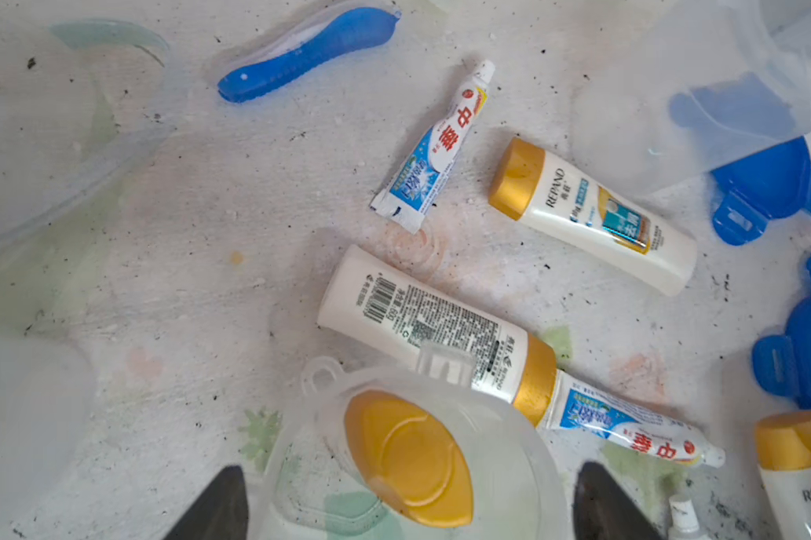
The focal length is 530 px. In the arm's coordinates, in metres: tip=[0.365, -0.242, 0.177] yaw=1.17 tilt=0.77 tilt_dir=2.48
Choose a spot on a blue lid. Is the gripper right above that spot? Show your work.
Blue lid: pixel (773, 191)
Where the gripper would land: (334, 410)
Gap right in the image: about 0.275 m
Gap up in the image: about 0.115 m
Image right, in the arm's axes = (cos(yaw), sin(yaw)) = (cos(1.17), sin(1.17)) = (0.390, 0.921)
Image up, in the arm's axes = (-sin(yaw), cos(yaw)) = (-0.921, 0.390)
Move = gap right * image right + gap up * image up = 0.275 * (0.390, 0.921) + 0.115 * (-0.921, 0.390) = (0.001, 0.298) m
Target = tip + move = (0.365, -0.242) + (0.001, 0.298) = (0.366, 0.056) m
Distance to move = sqrt(0.001^2 + 0.298^2) = 0.298 m
Lined up (within 0.02 m)? 0.298 >= 0.02, so no
